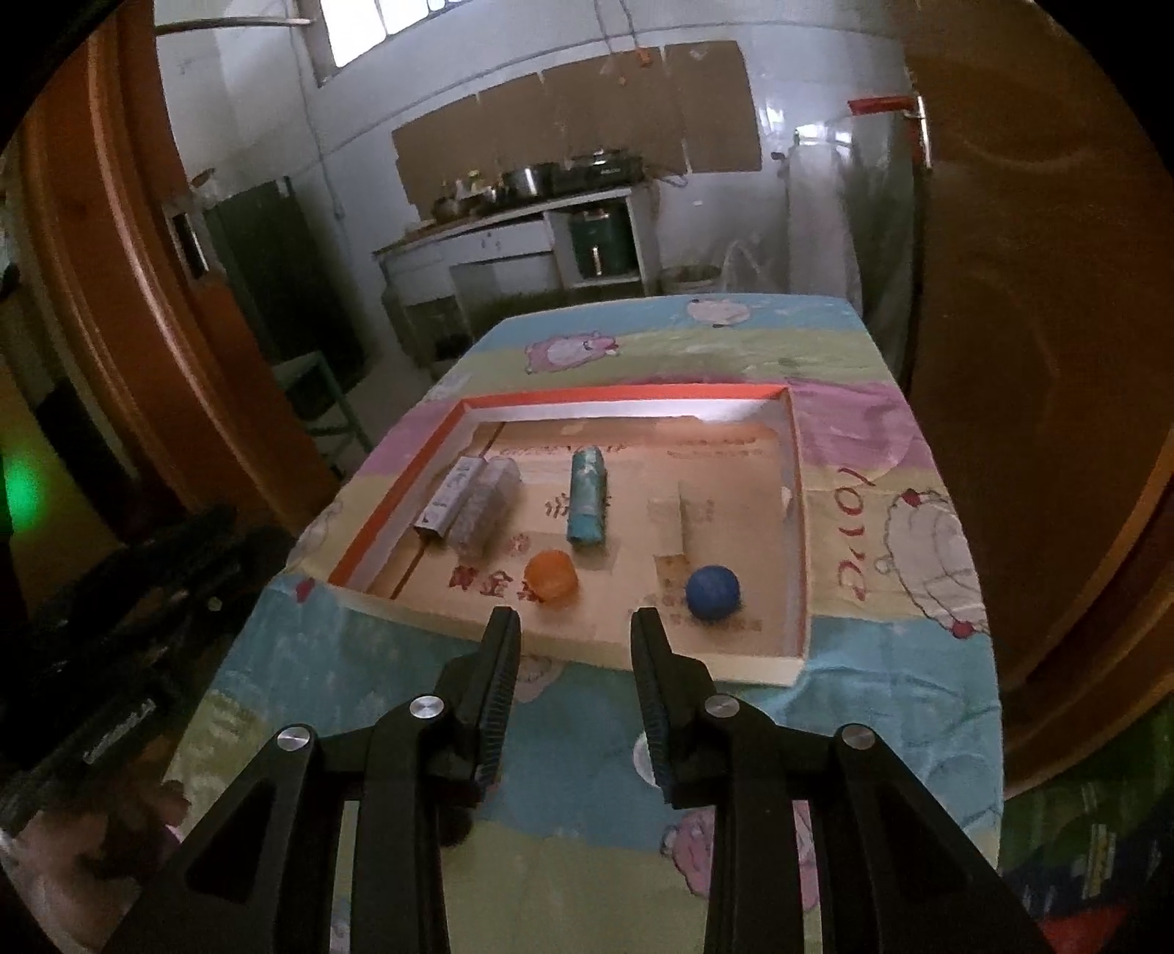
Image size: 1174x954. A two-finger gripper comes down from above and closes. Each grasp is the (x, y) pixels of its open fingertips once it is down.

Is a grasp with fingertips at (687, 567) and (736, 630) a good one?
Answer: No

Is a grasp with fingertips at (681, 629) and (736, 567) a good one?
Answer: Yes

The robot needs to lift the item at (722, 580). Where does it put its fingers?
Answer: [[666, 600], [759, 598]]

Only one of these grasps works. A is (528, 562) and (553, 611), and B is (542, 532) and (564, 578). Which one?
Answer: A

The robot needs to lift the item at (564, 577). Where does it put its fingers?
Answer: [[503, 600], [605, 567]]

